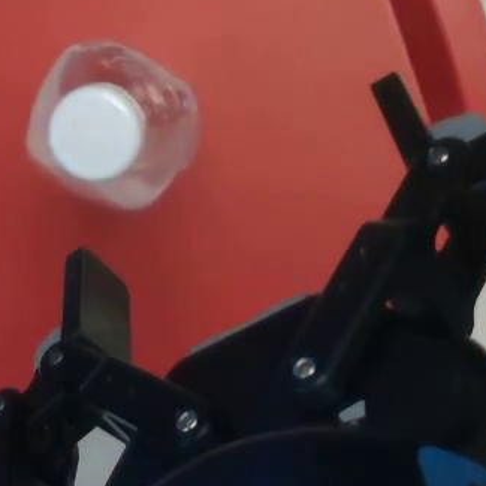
<question>How wide does the hand have to open to take the white cap at column 97, row 124 (centimetres)? Reply in plain English.</question>
<answer>A grasp on the white cap at column 97, row 124 requires a jaw opening of about 3.2 cm.</answer>
